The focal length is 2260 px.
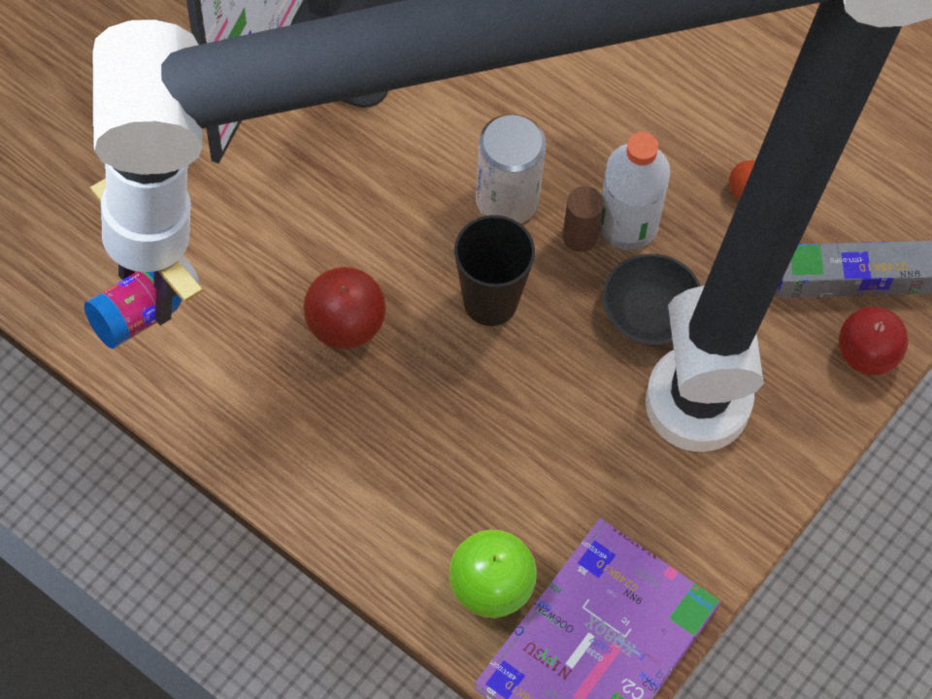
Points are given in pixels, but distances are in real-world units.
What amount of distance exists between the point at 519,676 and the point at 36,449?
124.5 centimetres

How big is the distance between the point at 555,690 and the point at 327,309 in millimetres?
431

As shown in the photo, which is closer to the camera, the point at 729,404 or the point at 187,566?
the point at 729,404

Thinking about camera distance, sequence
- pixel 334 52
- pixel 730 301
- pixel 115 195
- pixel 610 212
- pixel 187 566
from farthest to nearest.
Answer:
pixel 187 566, pixel 610 212, pixel 730 301, pixel 115 195, pixel 334 52

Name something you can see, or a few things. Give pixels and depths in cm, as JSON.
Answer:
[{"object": "bottle", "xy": [634, 192], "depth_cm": 221.2}, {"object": "cup", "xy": [494, 262], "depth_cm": 226.8}]

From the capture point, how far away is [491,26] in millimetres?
1583

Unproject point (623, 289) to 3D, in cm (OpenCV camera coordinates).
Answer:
(16.0, -6.1, 228.8)

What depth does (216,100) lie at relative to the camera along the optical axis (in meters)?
1.65

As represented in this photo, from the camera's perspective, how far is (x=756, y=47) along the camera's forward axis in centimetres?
242.3

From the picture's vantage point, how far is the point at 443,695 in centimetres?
301.8

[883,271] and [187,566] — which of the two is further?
[187,566]

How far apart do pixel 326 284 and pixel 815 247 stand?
0.50m

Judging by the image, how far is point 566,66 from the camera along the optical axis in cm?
240.7

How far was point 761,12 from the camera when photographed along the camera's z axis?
1.56 m

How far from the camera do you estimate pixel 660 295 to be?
229.0 centimetres

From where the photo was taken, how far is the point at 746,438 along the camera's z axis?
7.320ft

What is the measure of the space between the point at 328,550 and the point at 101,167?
485 mm

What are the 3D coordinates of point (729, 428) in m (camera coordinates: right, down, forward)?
(0.257, 0.077, 2.197)
